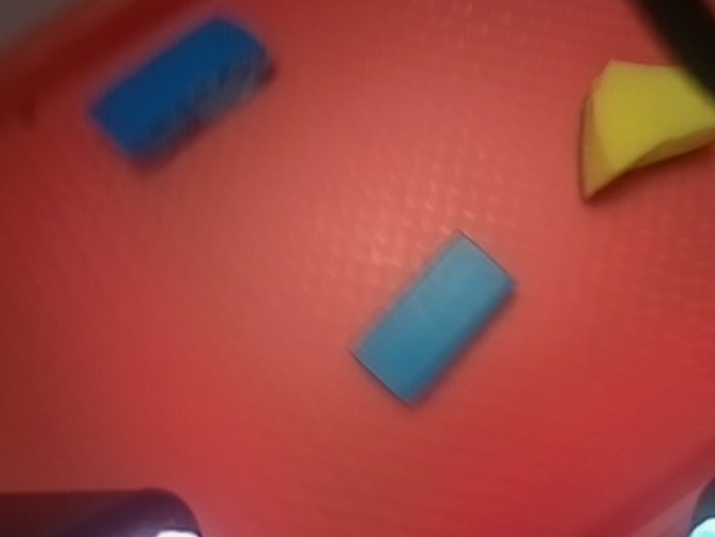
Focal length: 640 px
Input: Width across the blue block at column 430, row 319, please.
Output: around 3.1 centimetres
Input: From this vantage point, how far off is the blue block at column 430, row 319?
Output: around 23.5 centimetres
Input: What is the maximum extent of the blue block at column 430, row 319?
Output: around 6.1 centimetres
